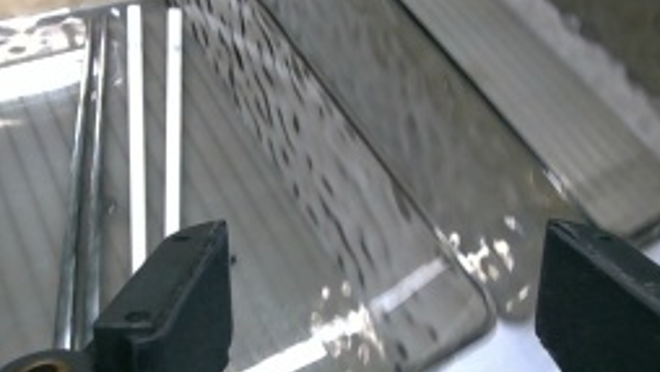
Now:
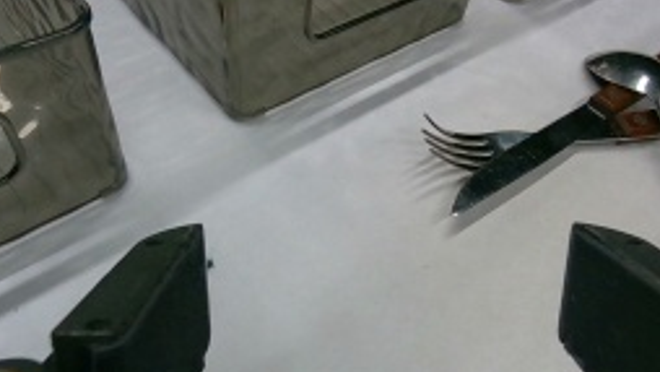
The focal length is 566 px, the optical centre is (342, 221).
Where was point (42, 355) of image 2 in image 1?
out of view
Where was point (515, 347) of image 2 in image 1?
out of view
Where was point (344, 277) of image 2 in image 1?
out of view
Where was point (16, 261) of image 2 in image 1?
out of view
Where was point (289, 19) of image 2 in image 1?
hidden
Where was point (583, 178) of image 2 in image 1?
out of view
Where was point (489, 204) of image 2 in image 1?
out of view
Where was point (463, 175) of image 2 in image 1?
out of view
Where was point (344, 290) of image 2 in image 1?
out of view
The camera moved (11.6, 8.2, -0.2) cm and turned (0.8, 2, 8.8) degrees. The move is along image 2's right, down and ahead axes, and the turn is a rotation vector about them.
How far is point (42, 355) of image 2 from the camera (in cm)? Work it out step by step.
In image 1: out of view, so can't triangulate
Estimated depth ≈ 18.2 cm
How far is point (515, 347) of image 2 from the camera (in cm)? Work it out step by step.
In image 1: out of view, so can't triangulate
Estimated depth ≈ 20.3 cm
